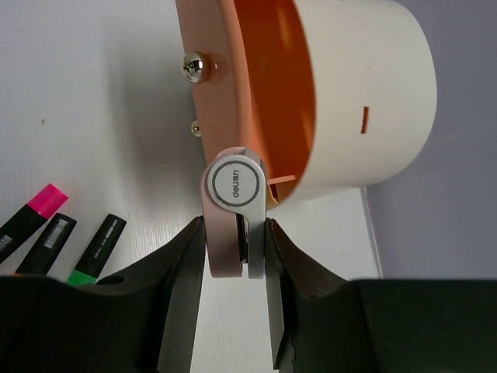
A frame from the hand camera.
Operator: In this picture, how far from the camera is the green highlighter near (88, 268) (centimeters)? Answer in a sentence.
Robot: The distance from the camera to the green highlighter near (88, 268) is 34.2 cm.
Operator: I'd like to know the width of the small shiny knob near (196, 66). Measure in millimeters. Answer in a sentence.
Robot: The real-world width of the small shiny knob near (196, 66) is close to 20 mm.
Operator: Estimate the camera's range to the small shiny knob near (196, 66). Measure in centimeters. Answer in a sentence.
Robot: The z-distance from the camera to the small shiny knob near (196, 66) is 22.0 cm.
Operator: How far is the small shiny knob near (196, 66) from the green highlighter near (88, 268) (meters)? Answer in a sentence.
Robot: Measured point to point, the small shiny knob near (196, 66) and the green highlighter near (88, 268) are 0.259 m apart.
